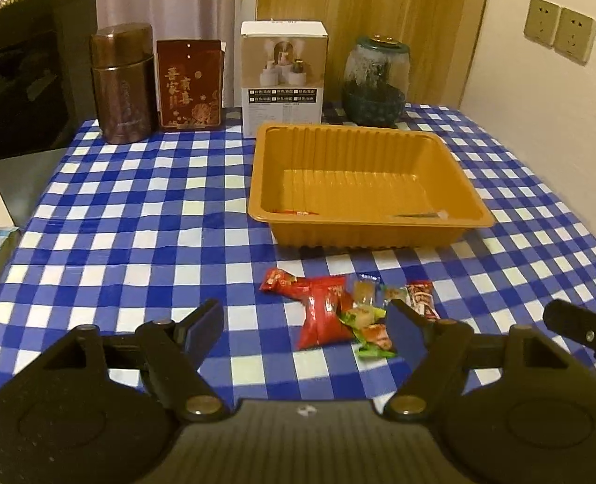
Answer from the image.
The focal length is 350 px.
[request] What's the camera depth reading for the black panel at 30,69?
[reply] It's 537mm away.
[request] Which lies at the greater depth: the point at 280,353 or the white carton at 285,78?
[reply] The white carton at 285,78 is the more distant one.
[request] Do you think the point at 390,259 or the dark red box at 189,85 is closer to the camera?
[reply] The point at 390,259 sits closer.
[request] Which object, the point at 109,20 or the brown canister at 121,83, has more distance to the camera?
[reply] The farther one is the point at 109,20.
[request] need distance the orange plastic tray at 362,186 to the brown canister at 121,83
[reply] My estimate is 416mm.
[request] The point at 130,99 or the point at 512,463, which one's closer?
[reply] I'd say the point at 512,463.
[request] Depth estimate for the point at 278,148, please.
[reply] Its depth is about 493mm.
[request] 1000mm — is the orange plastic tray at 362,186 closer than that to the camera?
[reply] Yes
